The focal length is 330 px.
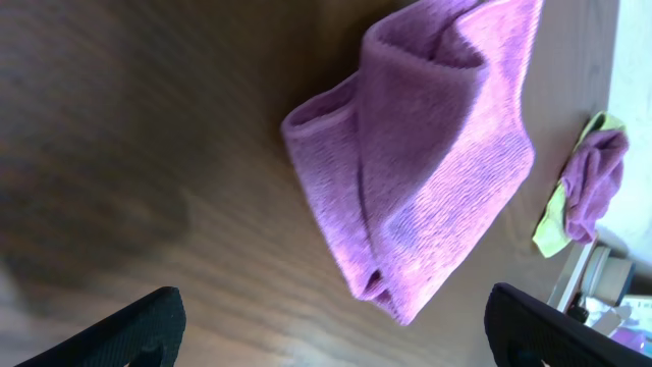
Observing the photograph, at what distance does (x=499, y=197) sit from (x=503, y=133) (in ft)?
0.12

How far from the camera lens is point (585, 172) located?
0.48 m

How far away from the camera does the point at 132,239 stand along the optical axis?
0.354 feet

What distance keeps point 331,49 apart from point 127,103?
8.1cm

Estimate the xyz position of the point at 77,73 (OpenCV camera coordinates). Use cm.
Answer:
(-6.6, -2.9, 8.6)

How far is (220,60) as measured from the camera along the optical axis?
0.361 ft

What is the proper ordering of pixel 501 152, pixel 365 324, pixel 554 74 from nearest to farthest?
pixel 501 152 < pixel 365 324 < pixel 554 74

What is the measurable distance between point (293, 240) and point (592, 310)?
1346mm

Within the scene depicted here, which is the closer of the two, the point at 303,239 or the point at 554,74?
the point at 303,239

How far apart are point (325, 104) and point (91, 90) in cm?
7.7

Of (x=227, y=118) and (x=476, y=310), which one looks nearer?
(x=227, y=118)

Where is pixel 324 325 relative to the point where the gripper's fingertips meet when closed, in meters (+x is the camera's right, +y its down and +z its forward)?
(-0.001, 0.049, 0.098)

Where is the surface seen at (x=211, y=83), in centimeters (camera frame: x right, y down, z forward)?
(-3.9, -3.4, 11.0)

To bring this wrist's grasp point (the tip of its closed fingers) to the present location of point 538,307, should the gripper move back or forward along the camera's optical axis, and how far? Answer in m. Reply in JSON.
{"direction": "back", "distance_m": 0.022}

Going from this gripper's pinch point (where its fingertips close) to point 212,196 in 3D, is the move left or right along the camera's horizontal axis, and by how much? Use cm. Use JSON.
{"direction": "left", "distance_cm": 4.2}

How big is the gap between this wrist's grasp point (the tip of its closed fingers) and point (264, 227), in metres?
0.06

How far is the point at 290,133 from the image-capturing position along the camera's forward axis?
12.4cm

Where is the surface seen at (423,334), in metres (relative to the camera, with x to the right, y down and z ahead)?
(0.087, 0.138, 0.302)

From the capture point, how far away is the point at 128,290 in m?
0.11

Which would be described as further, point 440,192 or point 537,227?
point 537,227

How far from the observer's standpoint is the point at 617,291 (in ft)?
3.40

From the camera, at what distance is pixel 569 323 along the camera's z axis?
0.07 metres

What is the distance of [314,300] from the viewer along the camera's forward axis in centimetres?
18.0

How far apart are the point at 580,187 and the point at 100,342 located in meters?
0.59

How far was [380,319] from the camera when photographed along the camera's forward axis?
0.777 feet

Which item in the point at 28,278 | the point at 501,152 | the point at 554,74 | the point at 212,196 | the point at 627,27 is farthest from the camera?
the point at 627,27
